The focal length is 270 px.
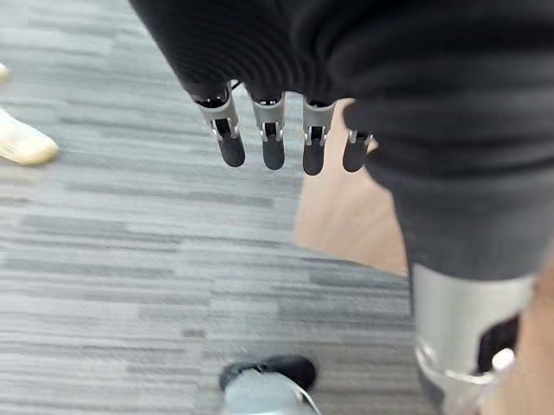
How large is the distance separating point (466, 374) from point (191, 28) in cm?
12.2

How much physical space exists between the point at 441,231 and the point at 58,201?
84.7 centimetres

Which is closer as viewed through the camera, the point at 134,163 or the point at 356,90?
the point at 356,90

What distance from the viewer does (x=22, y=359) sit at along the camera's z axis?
1.703 ft

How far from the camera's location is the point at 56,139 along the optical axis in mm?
753

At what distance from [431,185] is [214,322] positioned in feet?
1.94

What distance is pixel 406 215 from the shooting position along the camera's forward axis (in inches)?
2.79

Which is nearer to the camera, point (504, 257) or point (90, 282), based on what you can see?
point (504, 257)

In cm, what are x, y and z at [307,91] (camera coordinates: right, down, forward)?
(0.8, -4.0, 8.2)

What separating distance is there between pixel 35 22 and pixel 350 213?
1341mm

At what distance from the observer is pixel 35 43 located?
0.92 meters

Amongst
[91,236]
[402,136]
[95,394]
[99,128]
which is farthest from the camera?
[99,128]

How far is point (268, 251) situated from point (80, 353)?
0.43m

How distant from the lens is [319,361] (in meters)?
0.56

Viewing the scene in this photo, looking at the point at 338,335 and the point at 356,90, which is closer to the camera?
the point at 356,90

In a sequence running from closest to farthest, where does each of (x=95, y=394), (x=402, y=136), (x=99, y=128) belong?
(x=402, y=136) < (x=95, y=394) < (x=99, y=128)

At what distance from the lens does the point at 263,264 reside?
25.44 inches

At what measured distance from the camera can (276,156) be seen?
183mm

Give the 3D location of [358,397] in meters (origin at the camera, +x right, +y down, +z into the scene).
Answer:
(0.151, 0.348, 0.543)

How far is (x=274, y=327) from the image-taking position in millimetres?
585

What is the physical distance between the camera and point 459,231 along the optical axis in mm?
64

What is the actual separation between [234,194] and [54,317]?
0.47m

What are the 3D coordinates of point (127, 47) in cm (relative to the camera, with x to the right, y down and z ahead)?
(-54.2, -61.7, 94.9)
